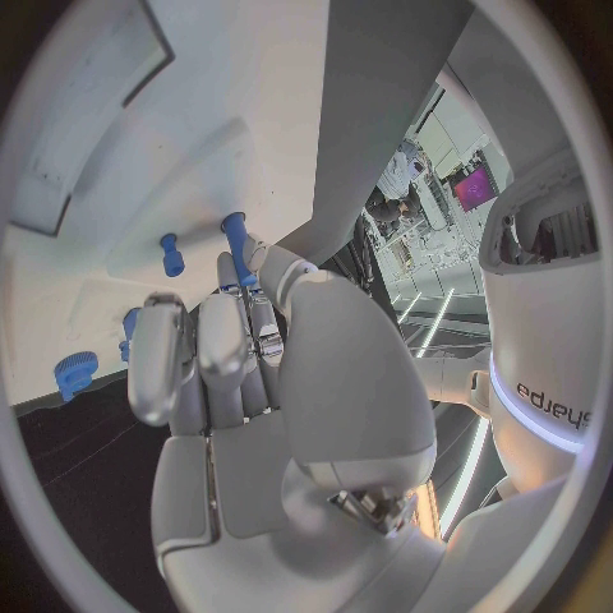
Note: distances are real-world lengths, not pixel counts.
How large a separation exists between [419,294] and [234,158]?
4.763m

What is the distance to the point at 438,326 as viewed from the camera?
10.649 ft

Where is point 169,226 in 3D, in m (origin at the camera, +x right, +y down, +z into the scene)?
(-0.081, -0.040, 0.084)

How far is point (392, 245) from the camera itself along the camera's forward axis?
10.539 feet

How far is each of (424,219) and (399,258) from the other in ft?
2.981

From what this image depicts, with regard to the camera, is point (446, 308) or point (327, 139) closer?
point (327, 139)

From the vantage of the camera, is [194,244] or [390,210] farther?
[390,210]

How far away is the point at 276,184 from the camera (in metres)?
0.122

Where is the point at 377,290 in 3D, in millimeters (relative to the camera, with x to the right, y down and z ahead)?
(571, -96, 1202)

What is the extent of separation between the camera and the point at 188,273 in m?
0.140

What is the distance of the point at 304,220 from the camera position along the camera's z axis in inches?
8.60

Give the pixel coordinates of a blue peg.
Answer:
(238, 247)

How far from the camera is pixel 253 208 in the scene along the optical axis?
0.427 feet

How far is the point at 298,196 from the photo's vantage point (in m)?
0.158

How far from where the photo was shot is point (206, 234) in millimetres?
116

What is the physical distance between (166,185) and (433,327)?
4.506 m

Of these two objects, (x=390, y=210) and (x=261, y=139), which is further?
(x=390, y=210)

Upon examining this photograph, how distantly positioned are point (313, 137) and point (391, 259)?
3.861 meters
